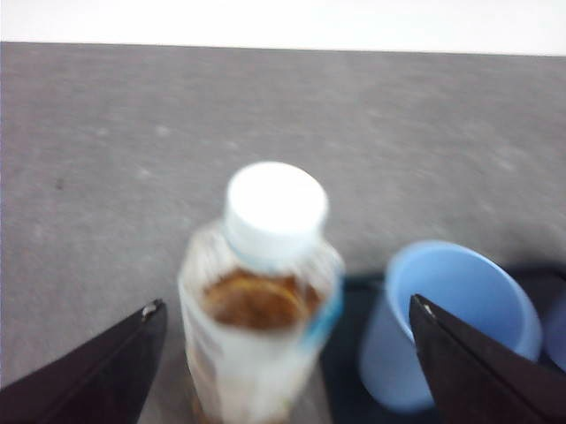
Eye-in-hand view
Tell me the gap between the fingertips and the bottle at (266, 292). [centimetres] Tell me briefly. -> It measures 1.4 centimetres.
